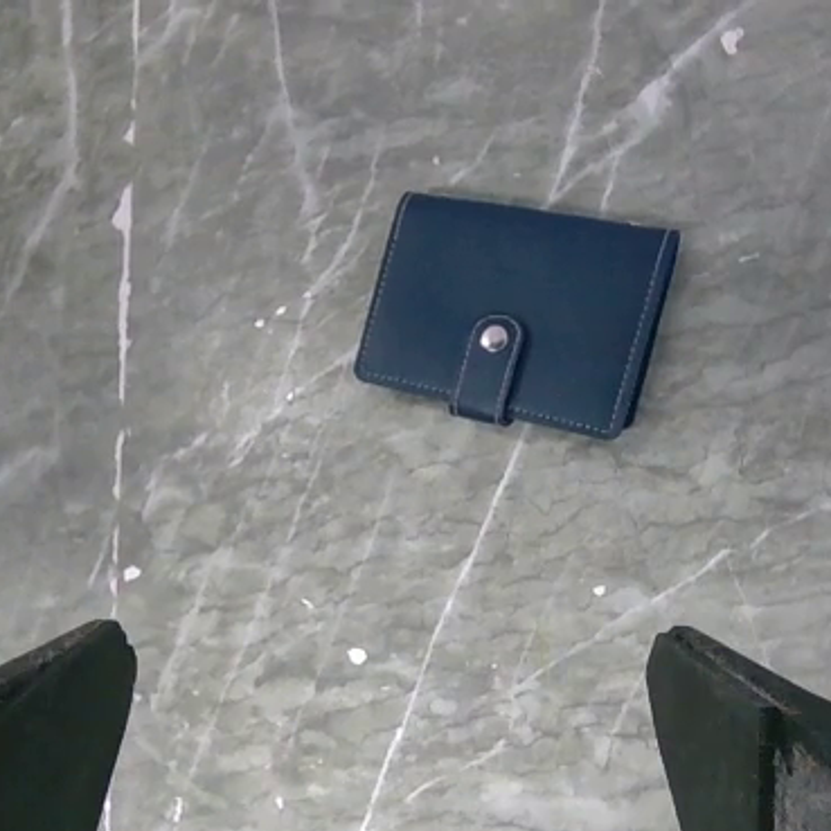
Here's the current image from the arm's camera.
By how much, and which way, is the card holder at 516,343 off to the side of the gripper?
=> right 36 mm
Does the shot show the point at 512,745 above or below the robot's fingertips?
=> below
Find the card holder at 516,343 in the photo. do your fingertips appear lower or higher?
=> lower
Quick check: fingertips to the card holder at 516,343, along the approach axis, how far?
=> 172 mm
